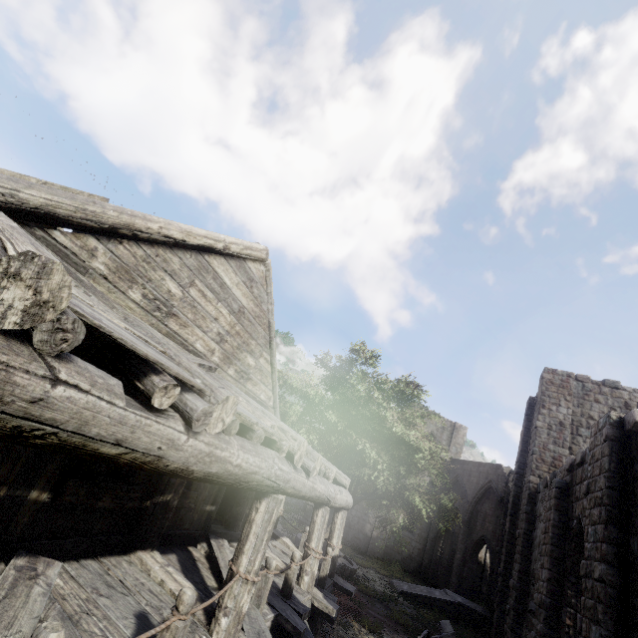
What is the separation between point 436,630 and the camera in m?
15.3

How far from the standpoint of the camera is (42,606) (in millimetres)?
3086

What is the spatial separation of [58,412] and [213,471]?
1.90 metres

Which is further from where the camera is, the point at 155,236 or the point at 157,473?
the point at 155,236

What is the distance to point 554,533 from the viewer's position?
31.8 feet

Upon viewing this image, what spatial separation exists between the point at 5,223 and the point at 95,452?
5.32 feet

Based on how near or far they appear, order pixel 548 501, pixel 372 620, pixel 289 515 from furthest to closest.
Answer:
1. pixel 289 515
2. pixel 372 620
3. pixel 548 501

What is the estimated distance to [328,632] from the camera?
10.6m

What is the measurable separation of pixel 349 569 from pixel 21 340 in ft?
71.3

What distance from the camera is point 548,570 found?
30.6ft

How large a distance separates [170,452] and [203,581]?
14.5ft

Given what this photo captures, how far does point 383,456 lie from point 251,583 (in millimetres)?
11829

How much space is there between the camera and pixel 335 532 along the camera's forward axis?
32.7ft

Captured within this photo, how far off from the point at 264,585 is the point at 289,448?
97.1 inches

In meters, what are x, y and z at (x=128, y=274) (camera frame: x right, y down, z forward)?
(-2.88, -0.67, 4.80)

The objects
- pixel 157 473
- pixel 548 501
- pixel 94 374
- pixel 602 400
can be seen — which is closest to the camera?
pixel 94 374

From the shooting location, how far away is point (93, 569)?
4.30 m

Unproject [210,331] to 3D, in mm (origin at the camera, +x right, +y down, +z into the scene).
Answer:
(-2217, 255, 6539)

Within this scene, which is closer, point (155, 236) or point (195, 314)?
point (155, 236)

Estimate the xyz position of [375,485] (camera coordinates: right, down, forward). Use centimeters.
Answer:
(283, 840, 1605)

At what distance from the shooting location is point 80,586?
12.7 feet

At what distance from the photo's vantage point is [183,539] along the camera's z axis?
664 centimetres

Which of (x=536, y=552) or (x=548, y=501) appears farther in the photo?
(x=536, y=552)
